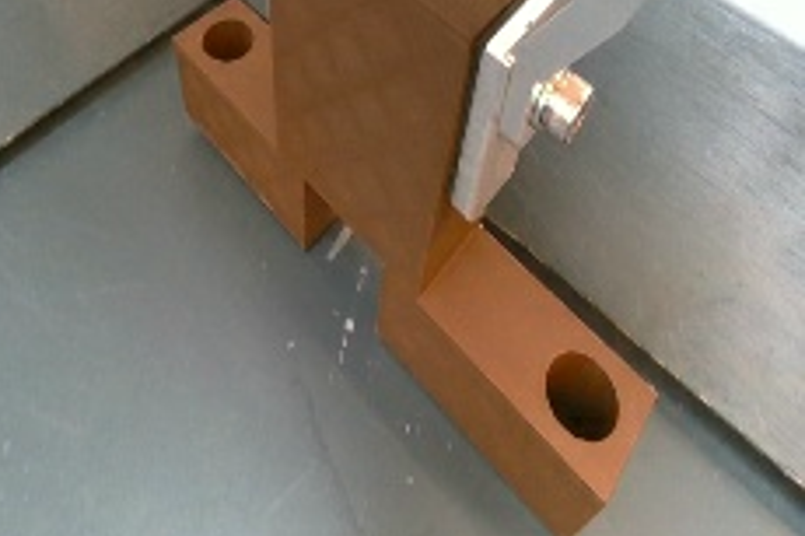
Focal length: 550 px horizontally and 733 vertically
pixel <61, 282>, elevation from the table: 0.0 inches
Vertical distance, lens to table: 6.5 inches
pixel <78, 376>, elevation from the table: 0.0 inches
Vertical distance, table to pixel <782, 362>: 1.0 inches
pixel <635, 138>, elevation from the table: 1.6 inches
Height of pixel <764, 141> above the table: 2.1 inches
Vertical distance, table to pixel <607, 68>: 1.9 inches
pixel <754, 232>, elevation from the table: 1.5 inches
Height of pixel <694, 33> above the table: 2.4 inches
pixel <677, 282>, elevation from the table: 0.9 inches
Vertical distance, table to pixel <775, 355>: 1.0 inches
